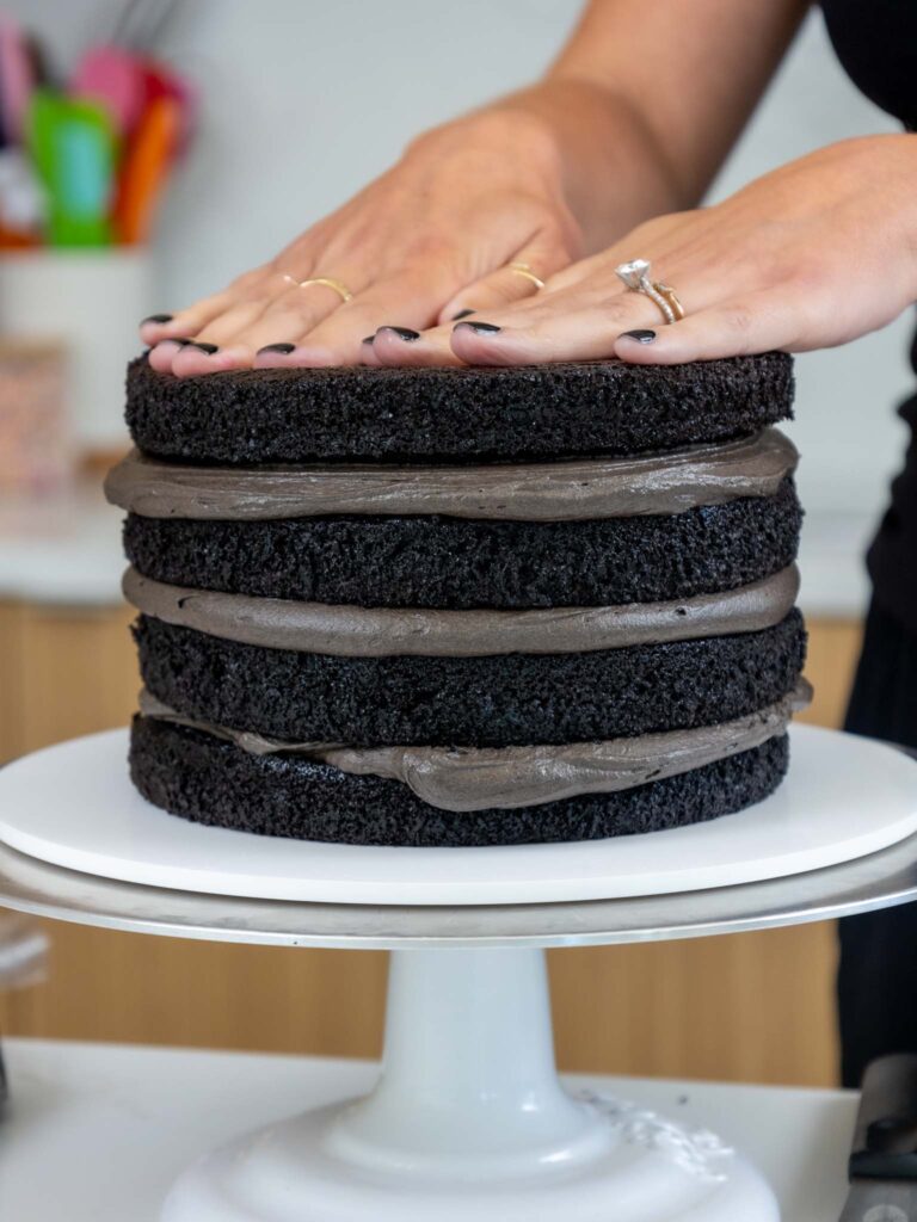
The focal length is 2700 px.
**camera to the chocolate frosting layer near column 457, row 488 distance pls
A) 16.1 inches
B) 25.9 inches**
B

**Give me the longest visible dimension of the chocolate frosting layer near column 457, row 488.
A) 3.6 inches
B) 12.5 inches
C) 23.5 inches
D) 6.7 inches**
D

